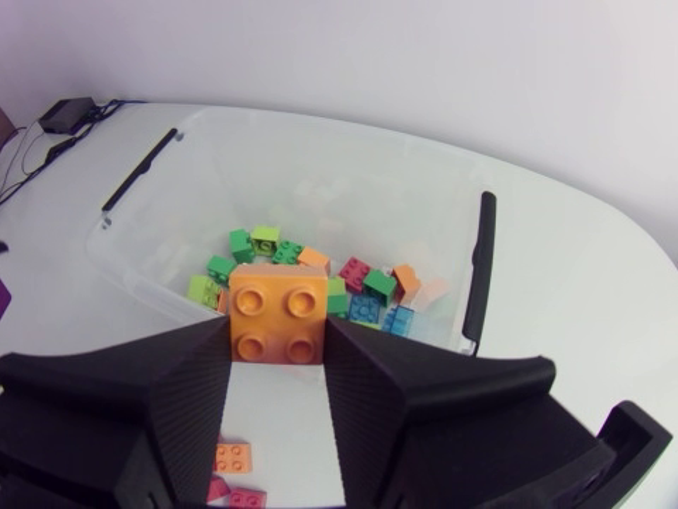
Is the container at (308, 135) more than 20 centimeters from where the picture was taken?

yes

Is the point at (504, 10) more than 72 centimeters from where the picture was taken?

no

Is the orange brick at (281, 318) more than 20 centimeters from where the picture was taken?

no

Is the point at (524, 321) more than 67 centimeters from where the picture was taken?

no

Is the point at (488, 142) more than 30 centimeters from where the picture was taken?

yes

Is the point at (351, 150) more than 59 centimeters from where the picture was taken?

no

